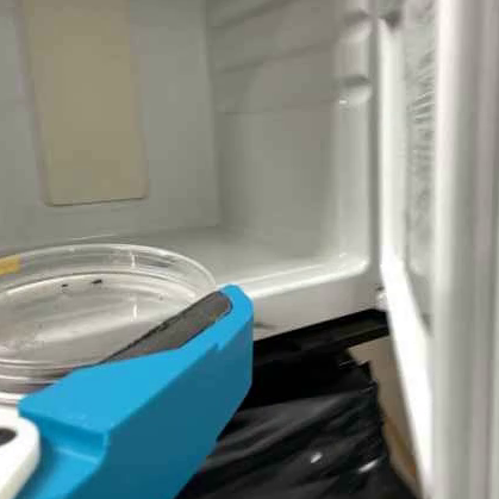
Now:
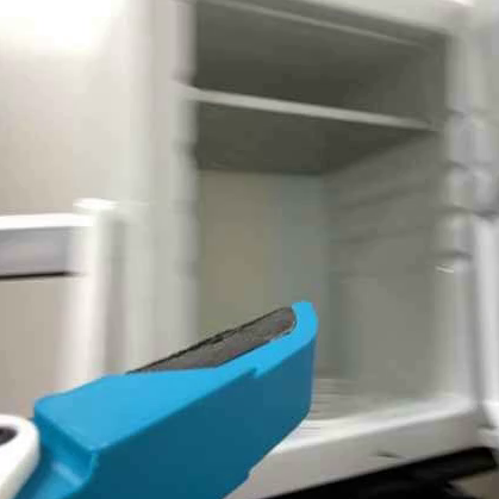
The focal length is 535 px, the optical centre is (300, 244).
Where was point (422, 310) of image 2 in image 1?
[316, 153]
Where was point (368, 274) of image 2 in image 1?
[257, 110]
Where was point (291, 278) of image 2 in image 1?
[163, 115]
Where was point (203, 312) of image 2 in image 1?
[46, 158]
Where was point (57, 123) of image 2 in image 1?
out of view
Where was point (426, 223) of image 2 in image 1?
[325, 38]
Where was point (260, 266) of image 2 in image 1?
[120, 98]
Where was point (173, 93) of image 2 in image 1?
out of view
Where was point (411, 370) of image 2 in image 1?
[303, 226]
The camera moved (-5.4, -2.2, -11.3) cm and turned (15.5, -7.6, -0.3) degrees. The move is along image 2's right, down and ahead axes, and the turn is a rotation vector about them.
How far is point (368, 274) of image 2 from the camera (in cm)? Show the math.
Same point in image 1: (257, 110)
Lens distortion: small
With the camera's turn undone = (257, 110) rotated by (-15.5, 7.6, 0.3) degrees = (329, 258)
Parallax in x = 329 - 368 = -39 px
Pixels from centre = 329 - 300 = 29 px
Depth = (focal length * move right - pixels from centre * move ahead) / parallax = (535 * (-5.4) - 29 * (-11.3)) / (-39) = (-2889 - (-327.7)) / (-39) = -2561.3 / (-39) = 65.7 cm
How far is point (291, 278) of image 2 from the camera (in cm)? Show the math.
Same point in image 1: (163, 115)
Lens distortion: small
With the camera's turn undone = (163, 115) rotated by (-15.5, 7.6, 0.3) degrees = (240, 263)
Parallax in x = 240 - 291 = -51 px
Pixels from centre = 240 - 300 = -60 px
Depth = (focal length * move right - pixels from centre * move ahead) / parallax = (535 * (-5.4) - (-60) * (-11.3)) / (-51) = (-2889 - 678) / (-51) = -3567 / (-51) = 69.9 cm
